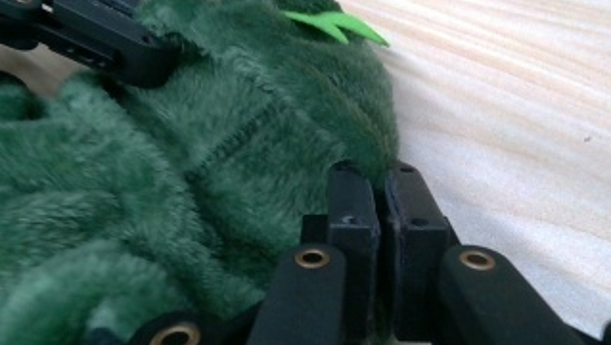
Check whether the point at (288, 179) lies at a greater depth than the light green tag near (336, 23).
no
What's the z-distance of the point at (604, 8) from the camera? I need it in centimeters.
approximately 15 centimeters
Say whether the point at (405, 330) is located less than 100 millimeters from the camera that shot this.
yes
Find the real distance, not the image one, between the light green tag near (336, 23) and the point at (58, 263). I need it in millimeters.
approximately 100 millimeters
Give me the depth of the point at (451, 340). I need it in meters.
approximately 0.07 meters
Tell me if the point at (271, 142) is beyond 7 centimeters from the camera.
yes
